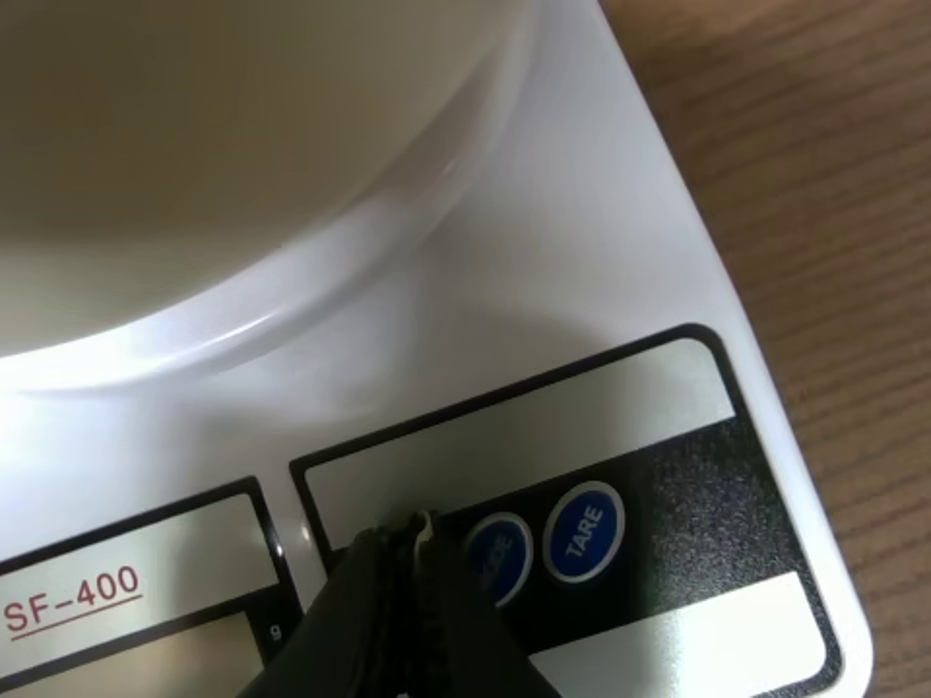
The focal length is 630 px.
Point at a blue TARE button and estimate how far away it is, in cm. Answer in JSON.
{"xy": [584, 532], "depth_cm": 9.3}
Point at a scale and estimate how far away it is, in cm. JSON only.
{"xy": [88, 539], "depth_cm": 9.9}
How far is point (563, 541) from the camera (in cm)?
9.4
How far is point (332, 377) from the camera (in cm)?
9.9
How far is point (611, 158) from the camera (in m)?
0.099
